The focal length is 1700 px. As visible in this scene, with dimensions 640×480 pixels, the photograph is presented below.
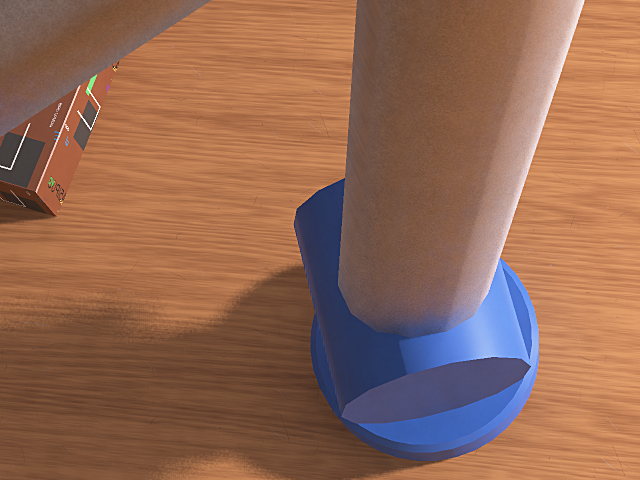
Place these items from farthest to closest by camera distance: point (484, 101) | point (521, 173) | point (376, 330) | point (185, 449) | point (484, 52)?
1. point (185, 449)
2. point (376, 330)
3. point (521, 173)
4. point (484, 101)
5. point (484, 52)

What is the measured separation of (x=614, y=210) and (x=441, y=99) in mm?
491

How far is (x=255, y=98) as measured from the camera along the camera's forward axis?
114.3cm

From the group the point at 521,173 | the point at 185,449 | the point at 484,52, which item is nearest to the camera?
the point at 484,52

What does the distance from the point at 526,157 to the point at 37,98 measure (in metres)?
0.234

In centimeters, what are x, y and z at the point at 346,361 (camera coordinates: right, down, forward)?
(1.4, 6.5, 90.9)

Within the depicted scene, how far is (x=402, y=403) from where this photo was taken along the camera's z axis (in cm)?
93.7

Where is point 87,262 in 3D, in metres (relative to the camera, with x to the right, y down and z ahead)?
(-0.154, 0.015, 1.123)

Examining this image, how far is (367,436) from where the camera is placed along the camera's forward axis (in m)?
1.028

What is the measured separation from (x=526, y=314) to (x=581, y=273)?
2.40 inches

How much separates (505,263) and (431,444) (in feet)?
0.402

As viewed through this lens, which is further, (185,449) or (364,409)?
(185,449)

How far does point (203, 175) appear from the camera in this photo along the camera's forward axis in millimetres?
1131

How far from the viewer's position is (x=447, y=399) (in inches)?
37.52

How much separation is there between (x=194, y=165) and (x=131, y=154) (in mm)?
45

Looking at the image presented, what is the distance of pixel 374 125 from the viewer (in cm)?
67.2

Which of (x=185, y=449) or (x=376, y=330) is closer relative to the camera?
(x=376, y=330)

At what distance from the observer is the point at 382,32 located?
0.598 meters

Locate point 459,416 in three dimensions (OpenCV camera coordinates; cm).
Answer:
(8.4, 10.6, 102.1)

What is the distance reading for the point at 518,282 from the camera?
1044 mm

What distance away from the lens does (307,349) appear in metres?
1.084

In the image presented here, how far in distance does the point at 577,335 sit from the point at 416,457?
12.8 cm
